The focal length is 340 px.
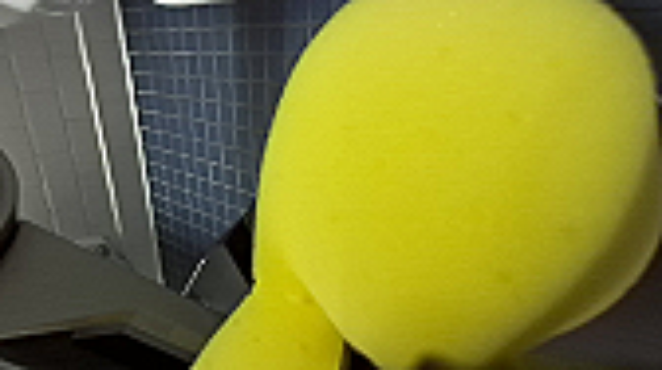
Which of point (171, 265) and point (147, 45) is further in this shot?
point (171, 265)

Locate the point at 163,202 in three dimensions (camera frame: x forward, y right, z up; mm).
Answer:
(1070, -492, -46)

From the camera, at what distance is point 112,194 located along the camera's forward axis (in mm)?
1025

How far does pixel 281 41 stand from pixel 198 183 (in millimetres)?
470

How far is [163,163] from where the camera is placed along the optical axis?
1.00 meters

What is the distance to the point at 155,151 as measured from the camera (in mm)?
1010

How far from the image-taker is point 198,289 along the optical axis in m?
0.56

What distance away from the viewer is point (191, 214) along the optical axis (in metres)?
1.00

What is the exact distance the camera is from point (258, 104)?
2.378 ft

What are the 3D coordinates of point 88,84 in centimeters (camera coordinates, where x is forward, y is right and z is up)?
(91.1, -62.1, 27.6)

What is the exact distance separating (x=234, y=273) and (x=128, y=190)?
759mm

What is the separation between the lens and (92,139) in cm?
94.9

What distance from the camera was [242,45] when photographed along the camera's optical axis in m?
0.70

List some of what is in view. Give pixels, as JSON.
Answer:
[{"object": "bright yellow sponge", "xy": [463, 186]}]

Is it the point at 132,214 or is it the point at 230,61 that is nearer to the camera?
the point at 230,61

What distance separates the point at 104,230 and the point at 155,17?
0.63 metres

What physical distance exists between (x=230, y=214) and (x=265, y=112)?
309 millimetres

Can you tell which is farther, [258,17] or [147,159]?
[147,159]
